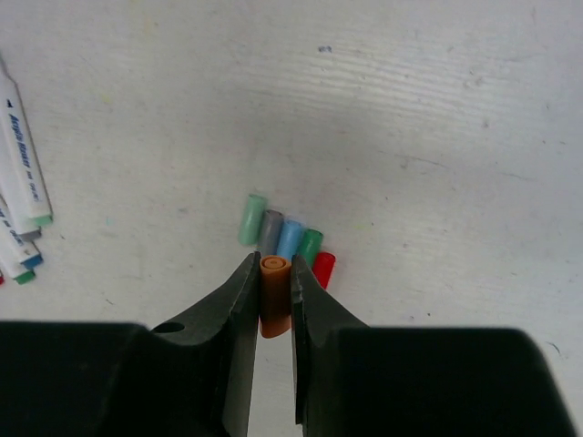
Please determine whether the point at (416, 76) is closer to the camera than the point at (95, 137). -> yes
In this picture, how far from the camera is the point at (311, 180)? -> 21.4 cm
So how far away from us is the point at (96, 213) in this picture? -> 24.2 cm
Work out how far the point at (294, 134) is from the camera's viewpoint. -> 20.8 cm
